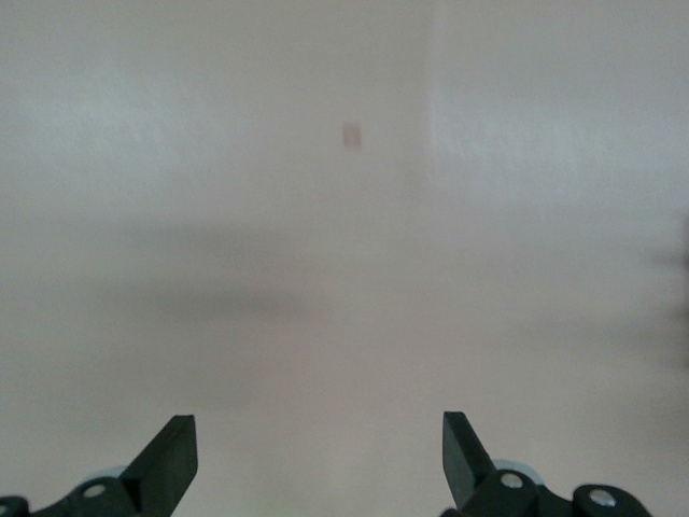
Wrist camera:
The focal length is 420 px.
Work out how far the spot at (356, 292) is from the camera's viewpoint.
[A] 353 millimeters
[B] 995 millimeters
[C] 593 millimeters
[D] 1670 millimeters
[C]
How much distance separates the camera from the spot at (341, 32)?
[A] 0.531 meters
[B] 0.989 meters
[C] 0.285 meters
[A]
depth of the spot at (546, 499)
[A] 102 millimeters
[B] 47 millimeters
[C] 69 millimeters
[A]
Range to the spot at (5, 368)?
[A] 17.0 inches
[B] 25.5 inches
[B]
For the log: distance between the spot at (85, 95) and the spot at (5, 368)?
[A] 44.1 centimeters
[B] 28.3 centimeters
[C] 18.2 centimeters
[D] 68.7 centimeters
[A]
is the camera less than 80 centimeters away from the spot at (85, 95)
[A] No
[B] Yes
[B]
